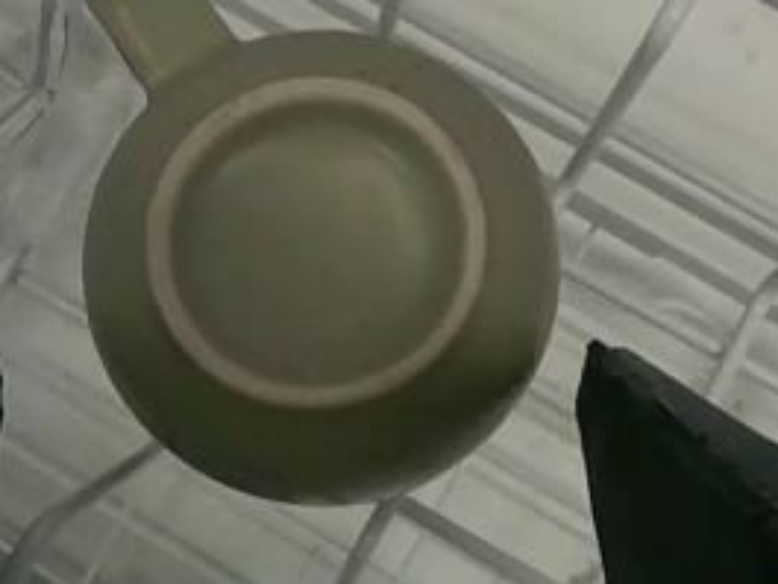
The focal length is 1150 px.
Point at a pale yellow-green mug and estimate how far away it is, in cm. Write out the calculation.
Position in the image: (318, 256)
Edges: (318, 500), (324, 34)
Apparent size = √((324 − 318)² + (500 − 34)²) = 466 px
Actual size ≈ 6.0 cm
Depth = focal length × actual size / apparent size = 1150 × 6.0 / 466 = 14.8 cm
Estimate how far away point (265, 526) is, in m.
0.40
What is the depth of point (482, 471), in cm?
40.1
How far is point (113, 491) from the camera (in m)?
0.40
